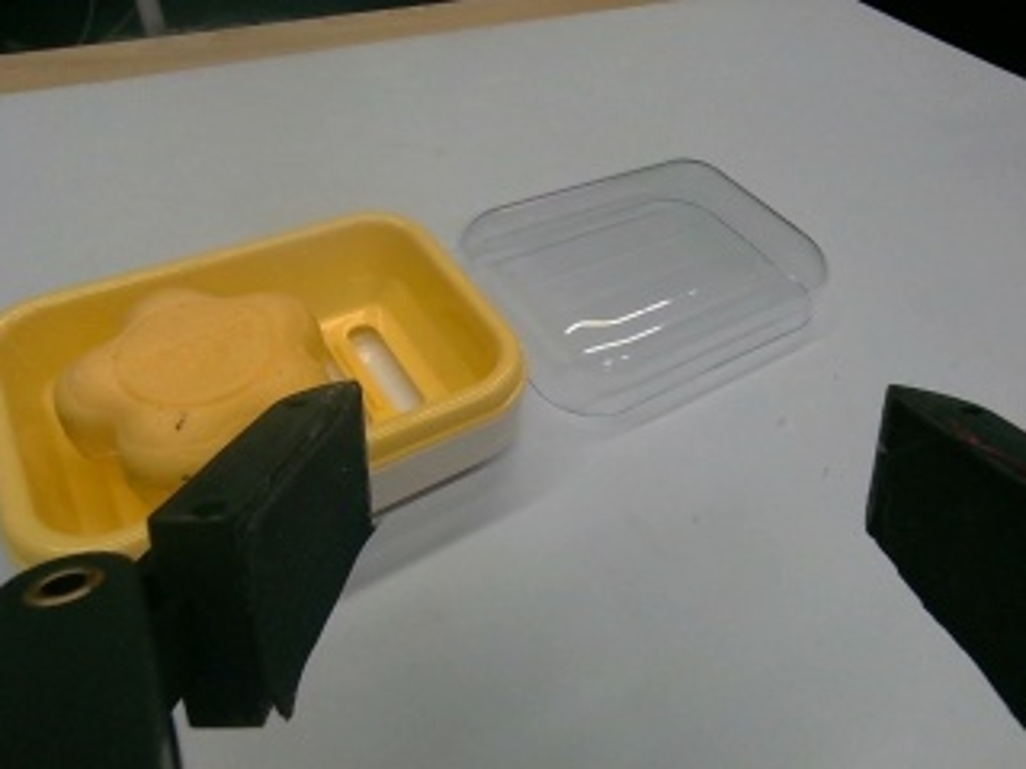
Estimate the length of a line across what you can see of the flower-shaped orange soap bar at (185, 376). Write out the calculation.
Real span ≈ 6.1 cm
Opposite edges: (80, 447), (295, 302)
Apparent span = √((295 - 80)² + (447 - 302)²) = 259 px
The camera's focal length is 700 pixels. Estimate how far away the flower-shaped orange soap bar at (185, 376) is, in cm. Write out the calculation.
Depth = focal length × real span / apparent span = 700 × 6.1 / 259 = 16.5 cm
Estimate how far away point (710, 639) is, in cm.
18.5
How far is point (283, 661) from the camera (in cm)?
7.0
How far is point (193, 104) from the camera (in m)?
0.332
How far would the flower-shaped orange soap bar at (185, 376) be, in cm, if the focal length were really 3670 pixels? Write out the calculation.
Depth = focal length × real span / apparent span = 3670 × 6.1 / 259 = 86.4 cm
